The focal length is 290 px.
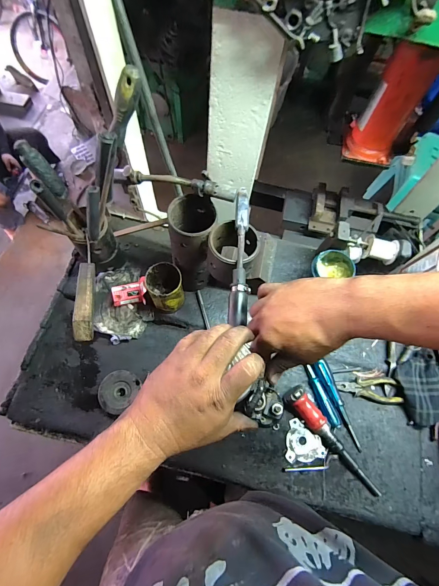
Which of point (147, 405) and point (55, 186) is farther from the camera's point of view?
point (55, 186)

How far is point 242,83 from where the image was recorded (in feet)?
1.92

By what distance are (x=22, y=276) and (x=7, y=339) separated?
363mm

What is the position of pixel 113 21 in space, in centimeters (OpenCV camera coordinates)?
(-13.9, -35.2, 39.8)

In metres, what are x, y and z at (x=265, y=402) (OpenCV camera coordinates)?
(0.057, 0.138, 0.363)

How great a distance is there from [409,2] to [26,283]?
1.87m

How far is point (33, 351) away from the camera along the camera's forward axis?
0.63m

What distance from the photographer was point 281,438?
1.977 ft

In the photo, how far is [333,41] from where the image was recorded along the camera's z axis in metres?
0.47

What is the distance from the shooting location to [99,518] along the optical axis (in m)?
0.26

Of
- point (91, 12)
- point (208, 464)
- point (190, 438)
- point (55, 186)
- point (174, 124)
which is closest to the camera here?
point (190, 438)

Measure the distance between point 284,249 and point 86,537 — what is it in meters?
0.68

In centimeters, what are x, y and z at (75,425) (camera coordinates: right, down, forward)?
(-30.3, 28.0, 60.2)

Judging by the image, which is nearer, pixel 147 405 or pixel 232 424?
pixel 147 405

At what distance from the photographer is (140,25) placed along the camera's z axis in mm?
1770

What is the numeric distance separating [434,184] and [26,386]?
1.30 meters

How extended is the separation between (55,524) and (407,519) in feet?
2.10

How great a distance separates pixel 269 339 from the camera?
332 millimetres

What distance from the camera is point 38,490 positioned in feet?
0.82

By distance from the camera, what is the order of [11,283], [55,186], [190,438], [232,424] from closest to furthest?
1. [190,438]
2. [232,424]
3. [55,186]
4. [11,283]

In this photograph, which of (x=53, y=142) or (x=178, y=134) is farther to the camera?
(x=53, y=142)

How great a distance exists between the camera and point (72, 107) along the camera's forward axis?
2.03 metres

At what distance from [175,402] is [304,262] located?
56.6cm
